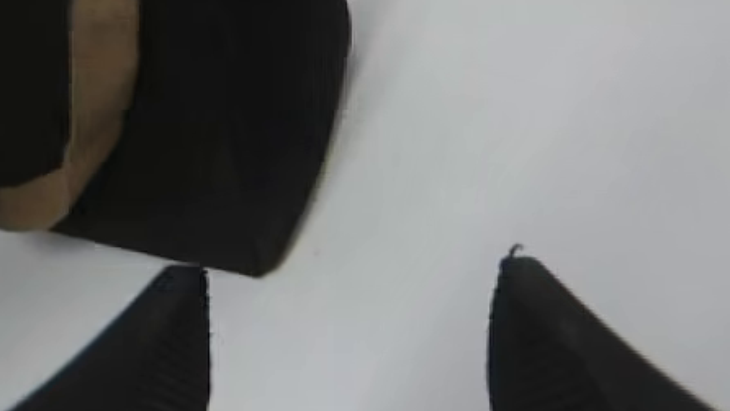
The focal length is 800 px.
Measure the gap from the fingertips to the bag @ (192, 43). Approximately 0.208 m.
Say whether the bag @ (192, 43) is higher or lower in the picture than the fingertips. Higher.
